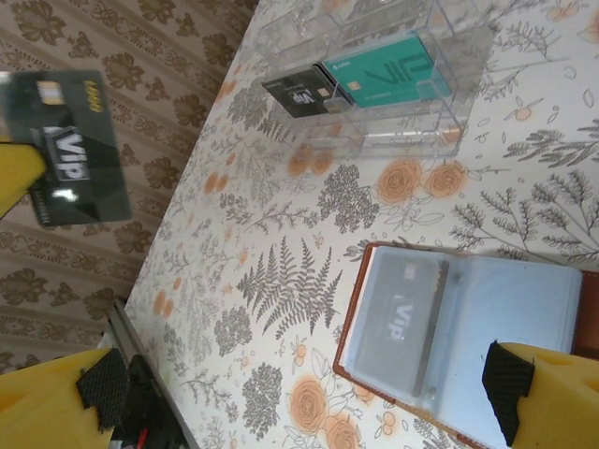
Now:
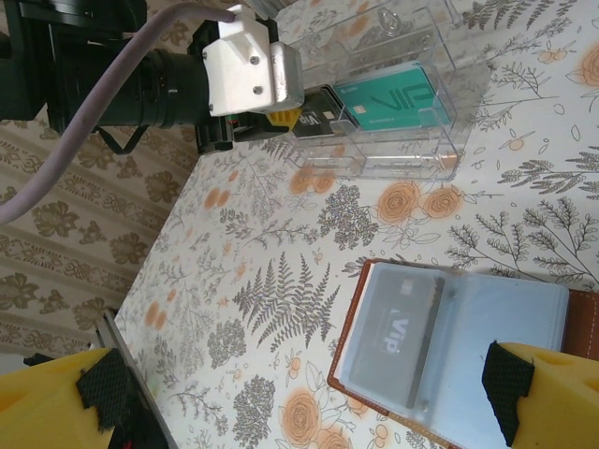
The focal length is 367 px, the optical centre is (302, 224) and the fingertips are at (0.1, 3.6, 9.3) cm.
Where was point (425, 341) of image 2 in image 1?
[430, 328]
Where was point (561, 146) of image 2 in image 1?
[572, 114]
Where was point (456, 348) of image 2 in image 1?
[462, 335]
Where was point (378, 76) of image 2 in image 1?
[372, 48]
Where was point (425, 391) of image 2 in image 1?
[432, 379]
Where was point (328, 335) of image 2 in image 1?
[333, 321]
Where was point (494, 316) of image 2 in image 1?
[502, 301]
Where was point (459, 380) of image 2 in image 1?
[465, 368]
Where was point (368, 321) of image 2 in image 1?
[371, 307]
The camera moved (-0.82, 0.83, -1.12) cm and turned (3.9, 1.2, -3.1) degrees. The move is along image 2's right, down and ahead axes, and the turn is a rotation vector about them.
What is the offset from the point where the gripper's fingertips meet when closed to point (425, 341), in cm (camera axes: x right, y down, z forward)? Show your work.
In image 1: (430, 328)
Lens distortion: small
Corrected for the turn = (430, 328) rotated by (-3.9, -1.2, 3.1) degrees = (418, 361)
Shift in y = 361 - 341 = 20 px
Pixels from centre = 361 - 224 = 137 px
Depth = (focal length * move down - pixels from centre * move ahead) / shift = (367 * 0.83 - 137 * (-1.12)) / 20 = (304.61 - (-153.44)) / 20 = 458.05 / 20 = 22.9 cm
Right of the camera = (x - centre x) * depth / focal length = (425 - 302) * 22.9 / 367 = 7.7 cm
Down from the camera = (y - centre y) * depth / focal length = (341 - 224) * 22.9 / 367 = 7.3 cm
From the fingertips = (right, down, depth) - fingertips = (7.7, 7.3, 22.9) - (0.1, 3.6, 9.3) = (7.6, 3.7, 13.6) cm
Is that point where the fingertips would close? no
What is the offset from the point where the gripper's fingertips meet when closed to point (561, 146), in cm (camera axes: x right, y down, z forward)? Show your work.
In image 1: (572, 114)
Lens distortion: small
Corrected for the turn = (572, 114) rotated by (-3.9, -1.2, 3.1) degrees = (561, 156)
Shift in y = 156 - 146 = 10 px
Pixels from centre = 156 - 224 = -68 px
Depth = (focal length * move down - pixels from centre * move ahead) / shift = (367 * 0.83 - (-68) * (-1.12)) / 10 = (304.61 - 76.16) / 10 = 228.45 / 10 = 22.8 cm
Right of the camera ≈ 16.3 cm
Down from the camera ≈ -4.9 cm
From the fingertips = (right, down, depth) - fingertips = (16.3, -4.9, 22.8) - (0.1, 3.6, 9.3) = (16.2, -8.5, 13.5) cm
Is that point where the fingertips would close? no
